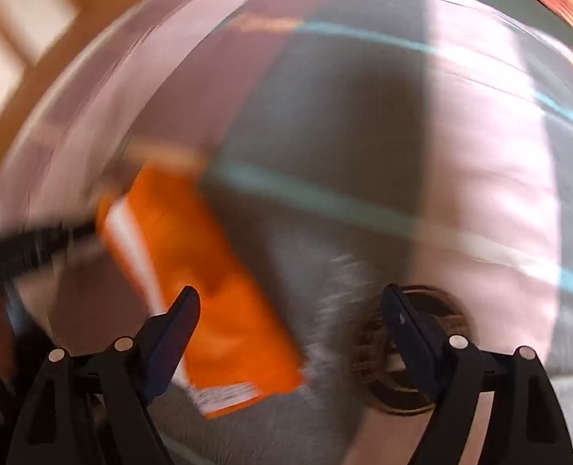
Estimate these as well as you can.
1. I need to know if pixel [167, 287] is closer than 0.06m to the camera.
no
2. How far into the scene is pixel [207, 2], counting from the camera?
32cm.
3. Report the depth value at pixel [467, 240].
Maybe 15cm.
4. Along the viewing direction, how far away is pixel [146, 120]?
The depth is 23cm.
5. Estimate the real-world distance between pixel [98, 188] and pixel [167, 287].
Just about 15cm.
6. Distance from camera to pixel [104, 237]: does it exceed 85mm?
yes
